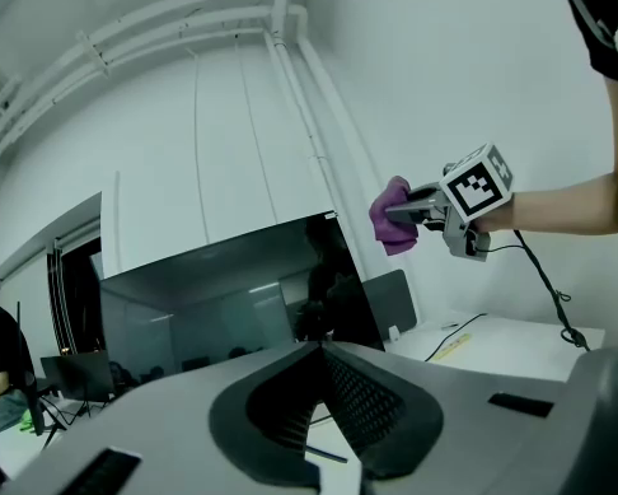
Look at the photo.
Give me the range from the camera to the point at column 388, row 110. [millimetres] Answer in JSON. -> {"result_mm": 779}
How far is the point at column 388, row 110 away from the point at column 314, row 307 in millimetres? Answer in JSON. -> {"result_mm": 976}
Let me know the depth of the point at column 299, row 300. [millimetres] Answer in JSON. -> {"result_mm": 366}
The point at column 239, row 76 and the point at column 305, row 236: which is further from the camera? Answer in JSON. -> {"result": "point at column 239, row 76"}
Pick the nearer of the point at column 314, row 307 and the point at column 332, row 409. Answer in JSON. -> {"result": "point at column 332, row 409"}
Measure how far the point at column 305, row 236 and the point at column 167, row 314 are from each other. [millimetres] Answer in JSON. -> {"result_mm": 342}
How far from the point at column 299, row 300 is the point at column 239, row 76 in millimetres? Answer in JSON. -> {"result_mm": 1374}
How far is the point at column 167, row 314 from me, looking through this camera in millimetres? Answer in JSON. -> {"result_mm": 348}
